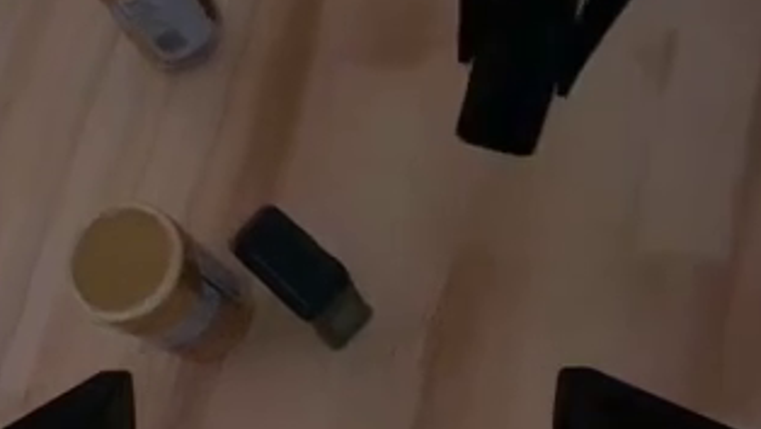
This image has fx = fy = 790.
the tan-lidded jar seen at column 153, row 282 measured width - 5.2 cm.
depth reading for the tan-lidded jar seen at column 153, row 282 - 35.6 cm.
